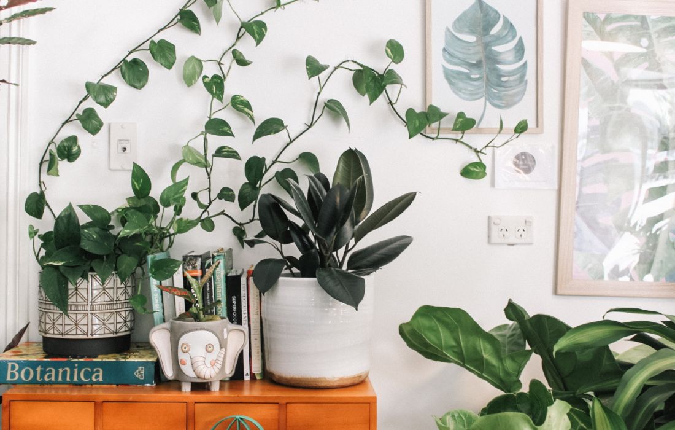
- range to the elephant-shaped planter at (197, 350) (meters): 1.65
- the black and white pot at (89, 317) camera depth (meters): 1.74
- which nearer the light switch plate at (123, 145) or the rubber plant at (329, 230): rubber plant
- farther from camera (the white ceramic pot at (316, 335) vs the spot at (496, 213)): spot at (496, 213)
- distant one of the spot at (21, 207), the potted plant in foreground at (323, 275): spot at (21, 207)
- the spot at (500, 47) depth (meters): 1.97
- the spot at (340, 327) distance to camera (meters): 1.68
